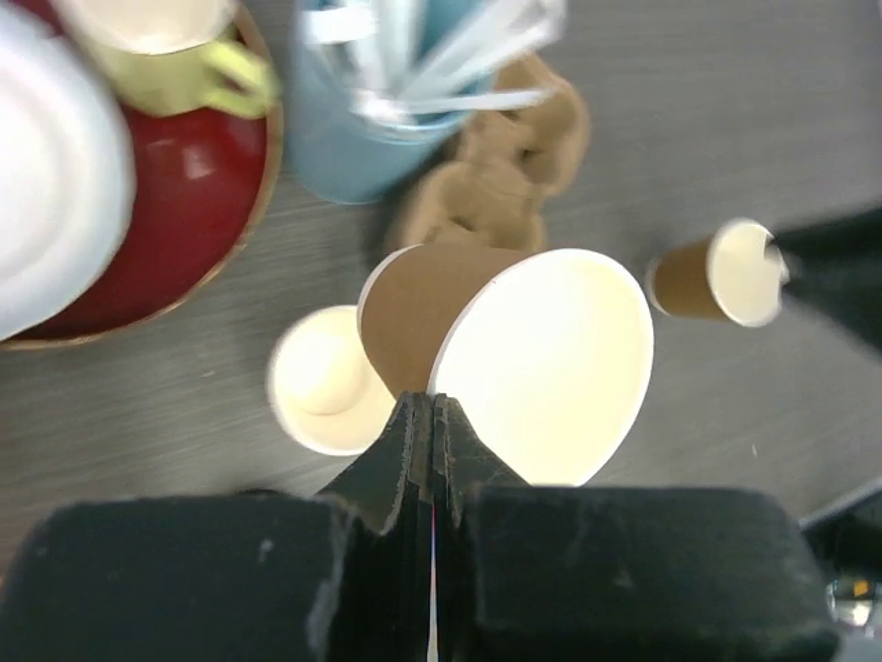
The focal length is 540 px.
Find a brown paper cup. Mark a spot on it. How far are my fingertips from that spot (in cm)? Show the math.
Where the fingertips would meet: at (430, 400), depth ≈ 14.9 cm
Brown paper cup: at (724, 276), depth ≈ 44.7 cm
Ahead = object depth − fingertip depth = 44.7 − 14.9 = 29.8 cm
Right of the fingertips ≈ 23.8 cm
Down from the fingertips ≈ -6.6 cm
Total distance = √(ahead² + right² + down²) = √(29.8² + 23.8² + (-6.6)²) = 38.7 cm
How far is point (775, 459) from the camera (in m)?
0.586
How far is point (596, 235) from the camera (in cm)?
51.1
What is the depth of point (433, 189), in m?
0.373
